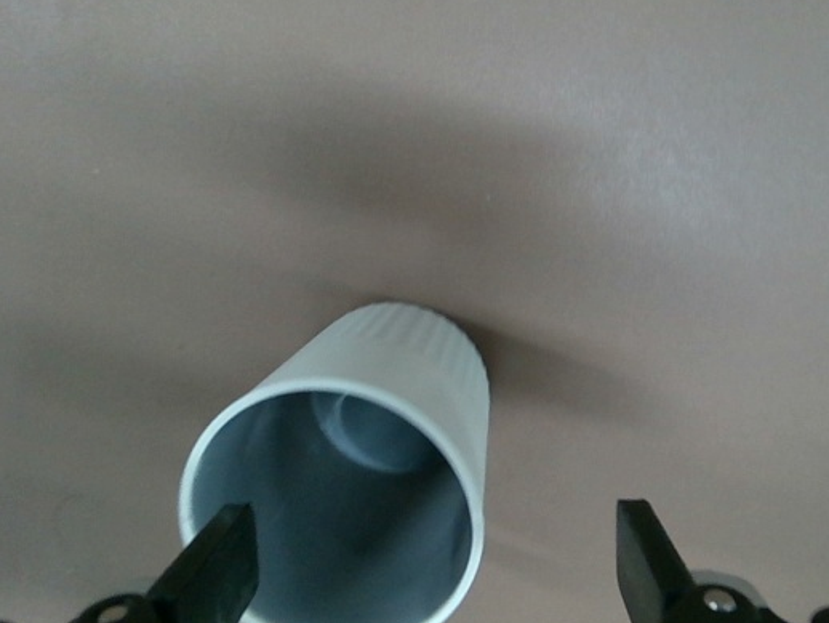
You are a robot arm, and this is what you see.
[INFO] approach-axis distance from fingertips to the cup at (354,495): 6.7 cm.
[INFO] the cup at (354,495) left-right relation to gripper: Left.
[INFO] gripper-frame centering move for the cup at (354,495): 3.5 cm left, then 2.7 cm down.
